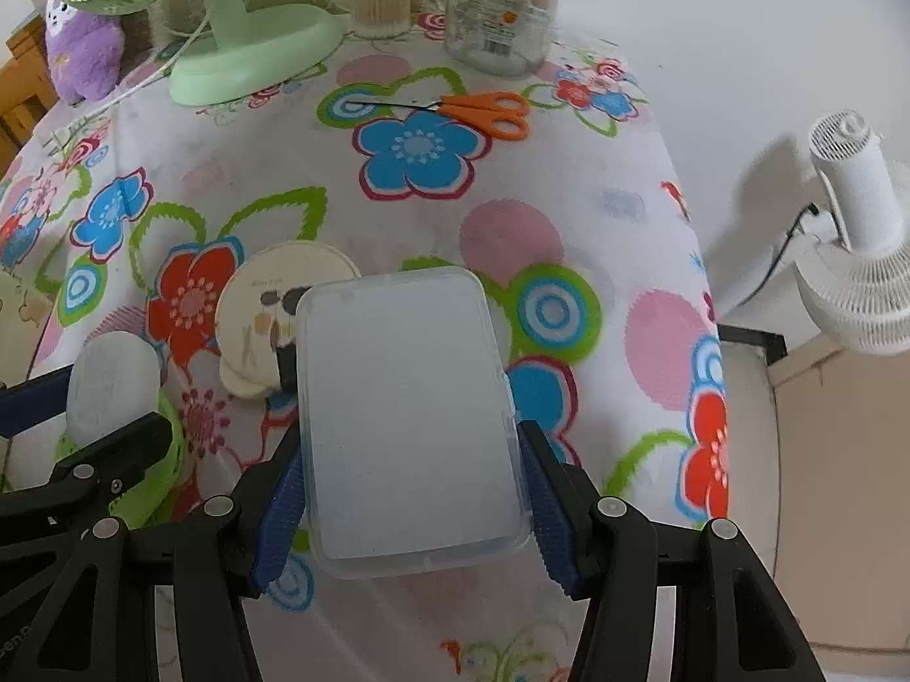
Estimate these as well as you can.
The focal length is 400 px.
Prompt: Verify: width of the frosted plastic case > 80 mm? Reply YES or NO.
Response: NO

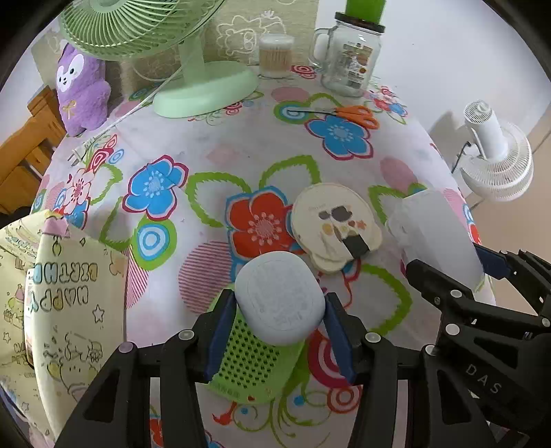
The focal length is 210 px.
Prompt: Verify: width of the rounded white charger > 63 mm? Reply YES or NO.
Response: NO

